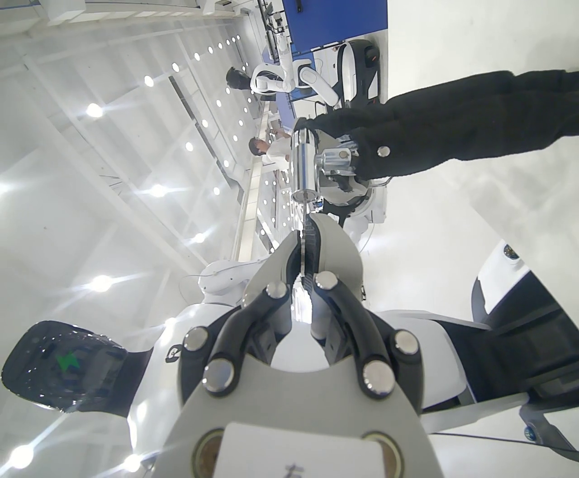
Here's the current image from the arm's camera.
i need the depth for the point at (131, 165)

12 feet.

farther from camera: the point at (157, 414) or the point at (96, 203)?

The point at (96, 203).

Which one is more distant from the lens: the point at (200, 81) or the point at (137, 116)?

The point at (200, 81).

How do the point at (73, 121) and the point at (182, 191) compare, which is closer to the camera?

The point at (73, 121).

